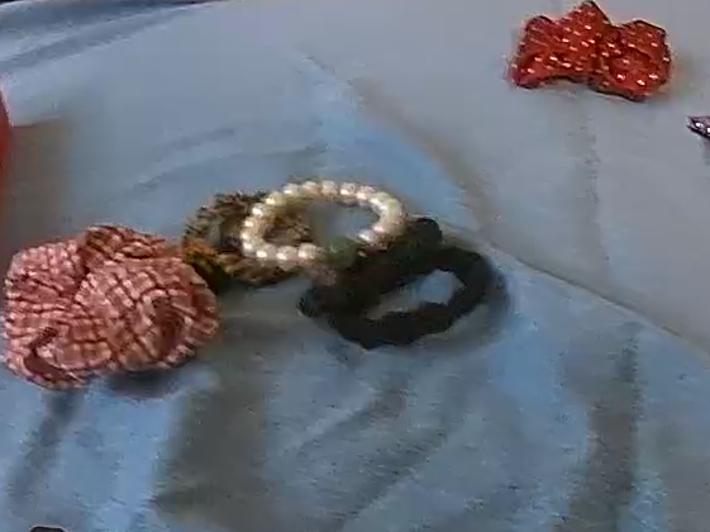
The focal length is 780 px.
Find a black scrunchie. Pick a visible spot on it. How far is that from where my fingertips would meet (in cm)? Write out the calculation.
Where the fingertips would meet: at (406, 529), depth ≈ 12.9 cm
Black scrunchie: at (339, 300), depth ≈ 27.8 cm
Forward = object depth - fingertip depth = 27.8 - 12.9 = 14.9 cm
Right of the fingertips ≈ -2.2 cm
Down from the fingertips ≈ -4.1 cm
Straight-line distance = √(forward² + right² + down²) = √(14.9² + (-2.2)² + (-4.1)²) = 15.6 cm
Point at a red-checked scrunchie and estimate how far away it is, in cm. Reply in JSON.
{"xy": [108, 300], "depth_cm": 24.9}
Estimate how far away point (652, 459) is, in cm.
21.2
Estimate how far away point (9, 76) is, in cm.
56.7
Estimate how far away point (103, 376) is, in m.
0.27
